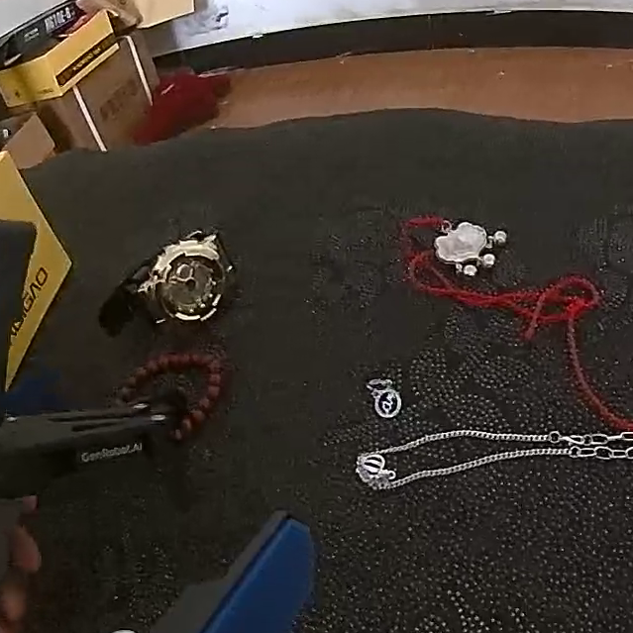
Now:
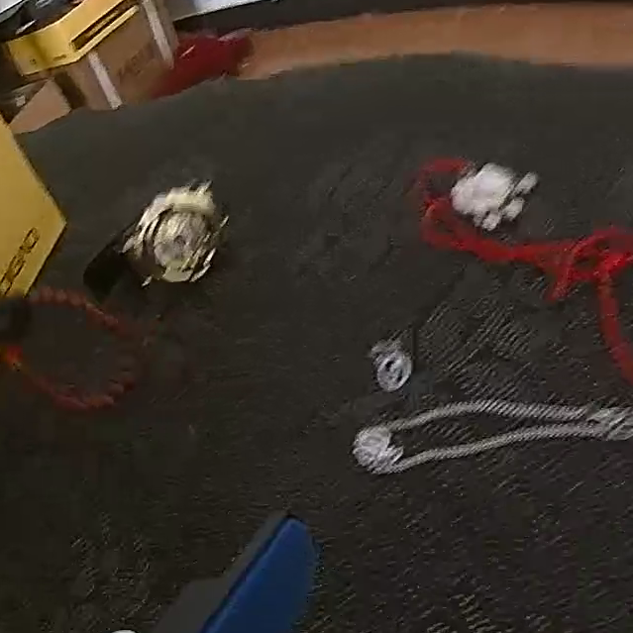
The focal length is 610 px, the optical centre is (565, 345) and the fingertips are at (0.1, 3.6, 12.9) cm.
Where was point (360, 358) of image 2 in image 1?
[357, 390]
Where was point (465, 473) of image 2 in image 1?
[452, 488]
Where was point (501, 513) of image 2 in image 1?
[484, 522]
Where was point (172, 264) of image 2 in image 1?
[183, 306]
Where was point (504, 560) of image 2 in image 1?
[487, 561]
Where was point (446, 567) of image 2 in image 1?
[436, 568]
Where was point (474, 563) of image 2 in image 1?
[461, 564]
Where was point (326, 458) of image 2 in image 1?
[328, 478]
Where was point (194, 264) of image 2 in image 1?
[203, 307]
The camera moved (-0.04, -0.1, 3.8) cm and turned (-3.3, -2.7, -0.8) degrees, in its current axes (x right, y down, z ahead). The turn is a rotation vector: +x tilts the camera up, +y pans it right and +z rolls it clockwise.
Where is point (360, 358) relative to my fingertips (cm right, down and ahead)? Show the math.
Same point in image 1: (357, 390)
Lens distortion: too large to triangulate
Depth by eye ≈ 24.1 cm
Right of the camera ≈ -8.5 cm
Down from the camera ≈ 0.5 cm
Offset = (right, down, depth) − fingertips = (-8.5, 0.5, 24.1) − (0.1, 3.6, 12.9) = (-8.6, -3.1, 11.2) cm
Between the fingers? no
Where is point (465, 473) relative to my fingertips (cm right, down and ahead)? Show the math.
Same point in image 1: (452, 488)
Lens distortion: too large to triangulate
Depth by eye ≈ 21.2 cm
Right of the camera = (x − centre x) × depth / focal length = (465 − 565) × 21.2 / 610 = -3.5 cm
Down from the camera = (y − centre y) × depth / focal length = (473 − 345) × 21.2 / 610 = 4.4 cm
Offset = (right, down, depth) − fingertips = (-3.5, 4.4, 21.2) − (0.1, 3.6, 12.9) = (-3.6, 0.8, 8.3) cm
Between the fingers? no
